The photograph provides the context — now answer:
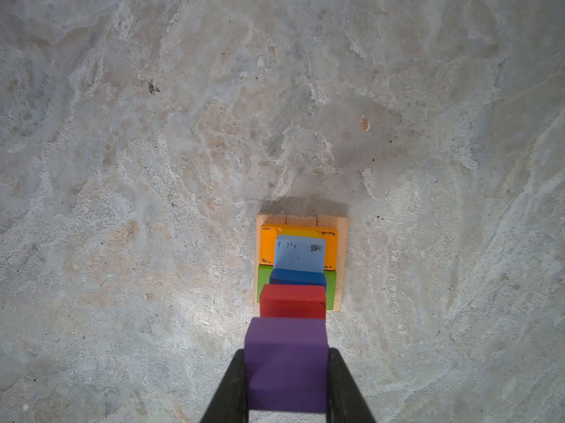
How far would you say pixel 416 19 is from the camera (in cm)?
18.1

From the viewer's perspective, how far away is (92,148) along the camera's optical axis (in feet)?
0.716

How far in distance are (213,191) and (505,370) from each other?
0.300 m

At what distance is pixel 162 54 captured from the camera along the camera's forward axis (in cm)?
20.4

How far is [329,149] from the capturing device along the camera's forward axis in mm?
197

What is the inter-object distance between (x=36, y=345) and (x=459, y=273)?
0.420 metres

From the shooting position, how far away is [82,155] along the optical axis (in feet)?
0.722

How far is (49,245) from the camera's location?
233 mm

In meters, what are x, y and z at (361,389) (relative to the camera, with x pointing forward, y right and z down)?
(0.214, 0.075, 0.159)

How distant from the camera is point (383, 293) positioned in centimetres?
20.3

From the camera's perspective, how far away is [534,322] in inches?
7.55

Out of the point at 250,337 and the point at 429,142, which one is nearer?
the point at 250,337

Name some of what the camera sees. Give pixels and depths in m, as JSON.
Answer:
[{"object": "purple cube", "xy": [286, 362], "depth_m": 0.080}, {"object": "red cube", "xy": [291, 302], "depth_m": 0.106}, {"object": "blue cube", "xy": [296, 276], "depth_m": 0.127}, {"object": "light-blue block", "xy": [299, 252], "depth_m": 0.133}]

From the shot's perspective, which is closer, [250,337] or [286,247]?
[250,337]

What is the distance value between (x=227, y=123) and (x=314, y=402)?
0.189 m

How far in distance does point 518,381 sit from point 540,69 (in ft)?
0.790

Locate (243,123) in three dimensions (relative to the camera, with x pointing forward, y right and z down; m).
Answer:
(0.202, -0.032, -0.067)
